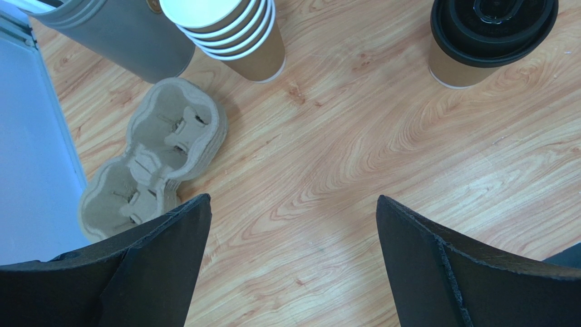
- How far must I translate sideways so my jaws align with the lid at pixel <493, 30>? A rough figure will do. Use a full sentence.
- The side offset from the fingertips to the lid at pixel <493, 30> works out to 15 cm to the right.
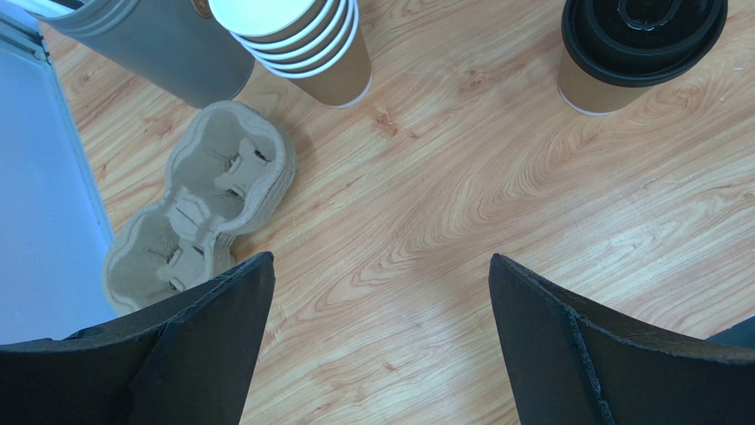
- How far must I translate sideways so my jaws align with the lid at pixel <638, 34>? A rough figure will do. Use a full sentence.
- The side offset from the fingertips to the lid at pixel <638, 34> works out to 15 cm to the right.
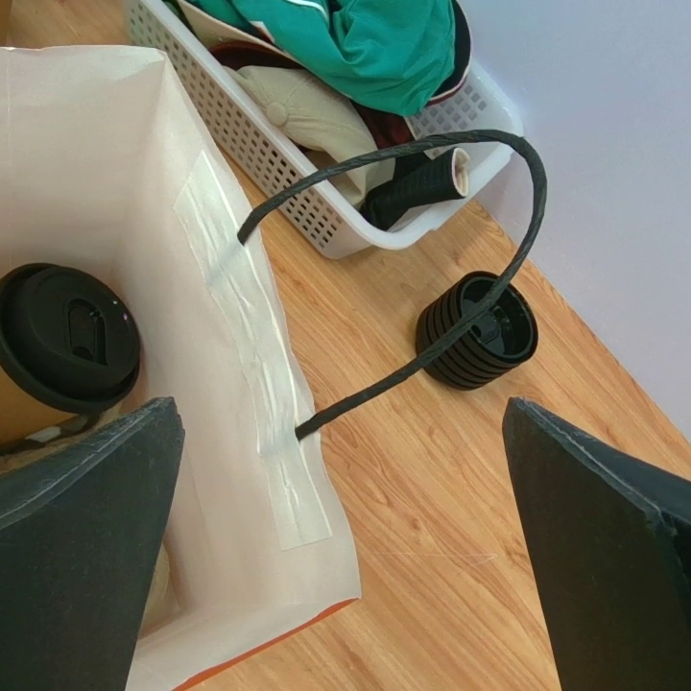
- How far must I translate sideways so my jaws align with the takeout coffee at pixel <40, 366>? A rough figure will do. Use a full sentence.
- The side offset from the fingertips to the takeout coffee at pixel <40, 366> works out to 15 cm to the left.
